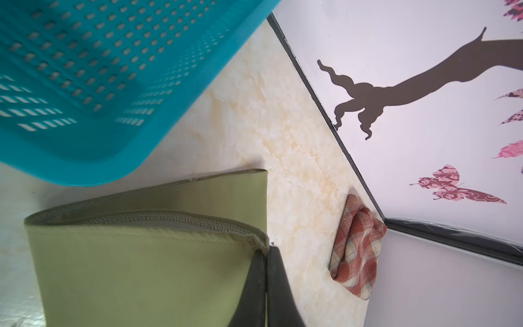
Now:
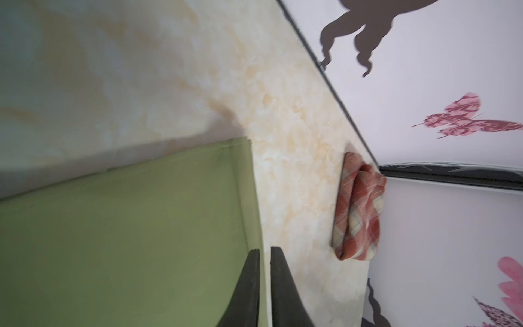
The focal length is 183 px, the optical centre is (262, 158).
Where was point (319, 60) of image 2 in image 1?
[333, 123]
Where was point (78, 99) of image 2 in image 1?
[215, 133]
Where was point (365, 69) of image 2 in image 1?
[367, 135]
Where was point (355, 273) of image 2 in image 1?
[351, 309]
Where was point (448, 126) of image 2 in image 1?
[439, 189]
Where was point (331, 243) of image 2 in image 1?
[328, 265]
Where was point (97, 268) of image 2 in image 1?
[204, 210]
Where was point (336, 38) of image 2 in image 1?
[345, 112]
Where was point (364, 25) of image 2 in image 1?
[364, 108]
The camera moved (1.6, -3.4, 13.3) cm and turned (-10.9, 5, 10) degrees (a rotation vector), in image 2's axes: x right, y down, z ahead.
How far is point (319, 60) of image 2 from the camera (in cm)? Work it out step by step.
Match in image 1: (333, 123)
Lens distortion: small, but non-square pixels can throw off triangulation
Depth ≈ 35.7 cm
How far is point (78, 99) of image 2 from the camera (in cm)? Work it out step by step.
Match in image 1: (215, 133)
Lens distortion: small
Corrected for the turn = (215, 133) rotated by (10.9, -5, -10) degrees = (188, 106)
Parallax in x = 188 - 78 = 110 px
Pixels from centre = 188 - 262 = -74 px
Depth = (focal length · move right - pixels from centre · move ahead) / parallax = (183 · 1.6 - (-74) · 13.3) / 110 = (292.8 - (-984.2)) / 110 = 1277 / 110 = 11.6 cm
